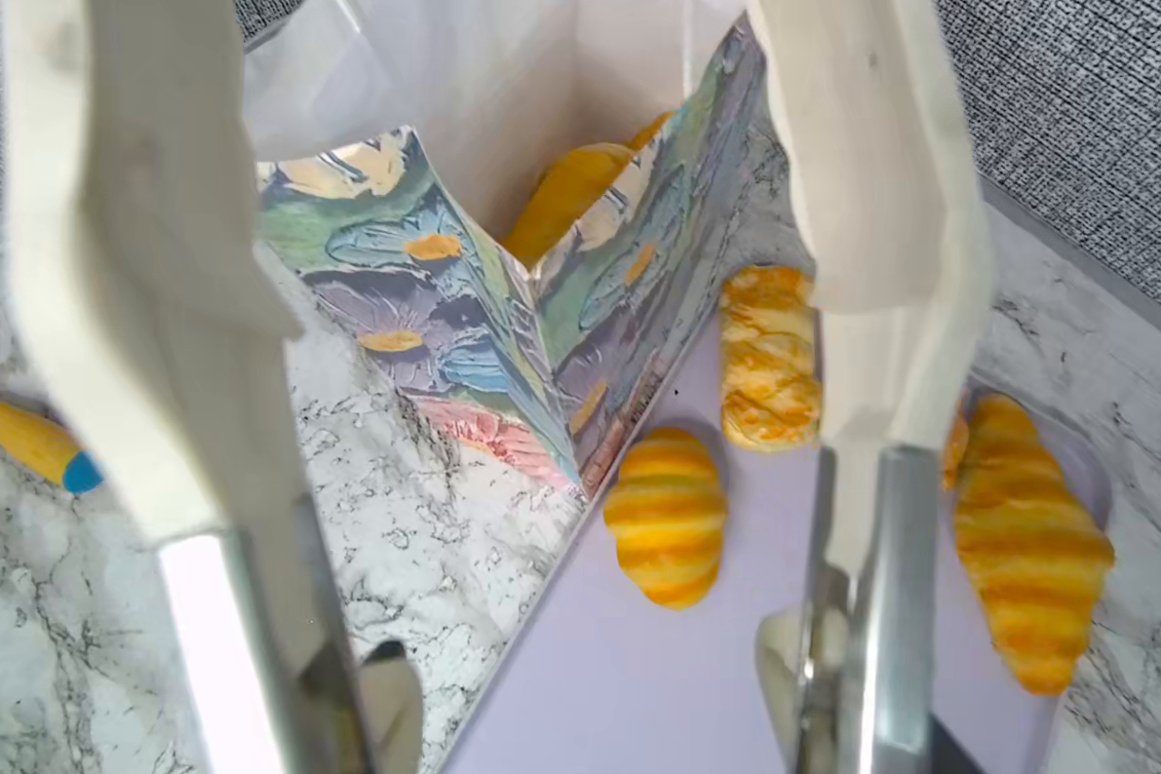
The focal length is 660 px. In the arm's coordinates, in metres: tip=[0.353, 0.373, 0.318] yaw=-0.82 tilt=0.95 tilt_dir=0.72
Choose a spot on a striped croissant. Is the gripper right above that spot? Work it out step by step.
Striped croissant: pixel (1030, 541)
Going straight down, the gripper lands at: (597, 670)
Offset right in the picture ≈ 0.231 m
Offset up in the picture ≈ 0.057 m
Picture right, in the arm's axes = (cos(yaw), sin(yaw)) = (cos(-0.82), sin(-0.82)) = (0.682, -0.731)
Picture up, in the arm's axes = (-sin(yaw), cos(yaw)) = (0.731, 0.682)
Move = offset right × picture right + offset up × picture up = 0.231 × (0.682, -0.731) + 0.057 × (0.731, 0.682) = (0.199, -0.130) m
Target = tip + move = (0.353, 0.373) + (0.199, -0.130) = (0.552, 0.243) m
Distance to move = √(0.199² + (-0.130)²) = 0.238 m
Lined up (within 0.02 m)? 0.238 ≥ 0.02, so no
